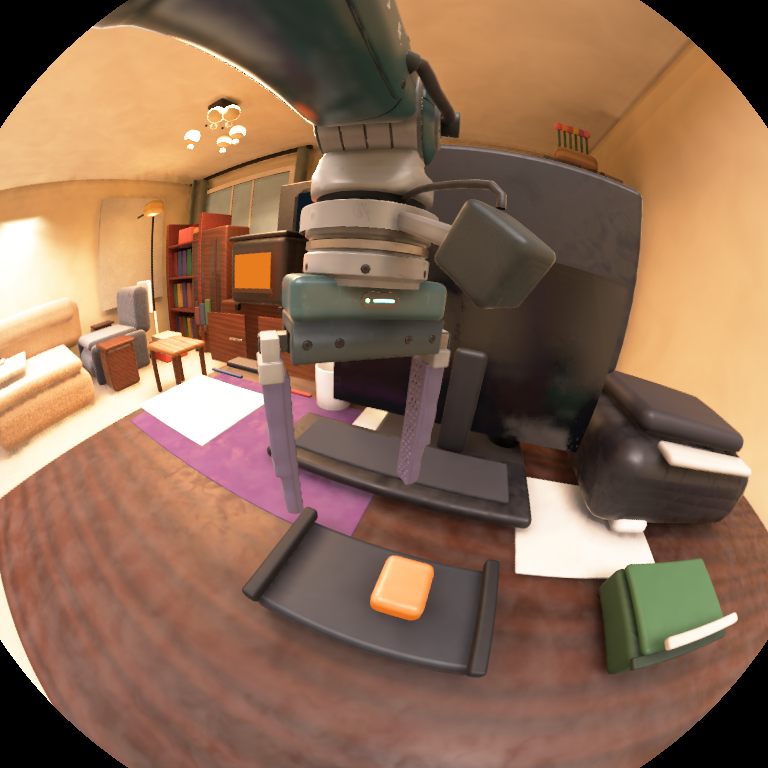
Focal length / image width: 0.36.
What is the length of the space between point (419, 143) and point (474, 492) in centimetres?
38.2

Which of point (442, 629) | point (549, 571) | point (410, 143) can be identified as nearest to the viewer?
point (410, 143)

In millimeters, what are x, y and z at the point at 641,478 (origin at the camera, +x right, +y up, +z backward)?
(350, -128, -247)

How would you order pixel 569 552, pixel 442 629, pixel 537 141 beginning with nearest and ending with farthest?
pixel 442 629, pixel 569 552, pixel 537 141

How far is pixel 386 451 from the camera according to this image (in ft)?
1.395

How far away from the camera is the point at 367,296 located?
0.121m

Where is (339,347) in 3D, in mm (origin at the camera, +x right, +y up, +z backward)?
(-20, 17, -126)

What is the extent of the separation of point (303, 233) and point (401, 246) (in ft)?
0.192

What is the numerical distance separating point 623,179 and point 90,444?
2.937 metres

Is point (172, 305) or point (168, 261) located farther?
point (172, 305)

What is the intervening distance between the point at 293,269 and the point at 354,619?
8.174 feet

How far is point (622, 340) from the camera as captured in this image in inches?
11.90

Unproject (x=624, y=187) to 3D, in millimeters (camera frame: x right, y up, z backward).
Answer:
(343, 280, -217)

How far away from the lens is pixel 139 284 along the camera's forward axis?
2381 mm

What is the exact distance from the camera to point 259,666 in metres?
0.141

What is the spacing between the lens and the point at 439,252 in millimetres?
74

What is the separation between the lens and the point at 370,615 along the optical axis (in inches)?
7.52

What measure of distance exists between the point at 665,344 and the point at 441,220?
4.681 ft

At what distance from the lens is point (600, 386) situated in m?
0.334

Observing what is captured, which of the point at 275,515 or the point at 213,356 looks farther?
the point at 213,356

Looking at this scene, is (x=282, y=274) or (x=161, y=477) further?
(x=282, y=274)

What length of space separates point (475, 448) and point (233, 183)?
475.4 centimetres

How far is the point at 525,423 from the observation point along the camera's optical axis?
0.397 m
